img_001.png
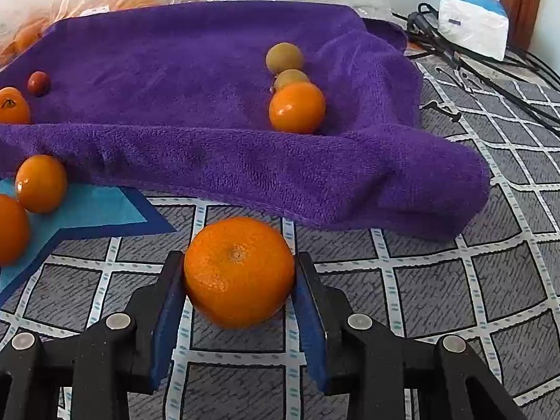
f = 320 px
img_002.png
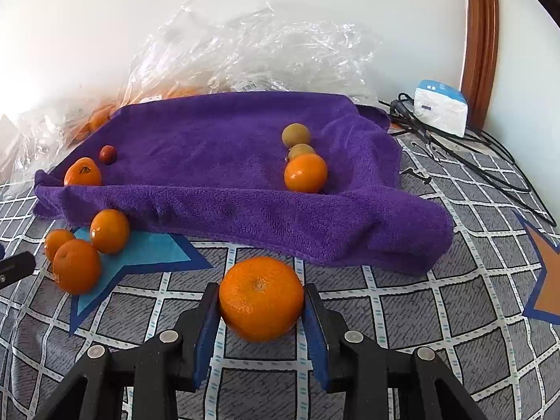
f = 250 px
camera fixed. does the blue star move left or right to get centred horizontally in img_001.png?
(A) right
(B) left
A
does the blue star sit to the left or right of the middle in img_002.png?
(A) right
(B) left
B
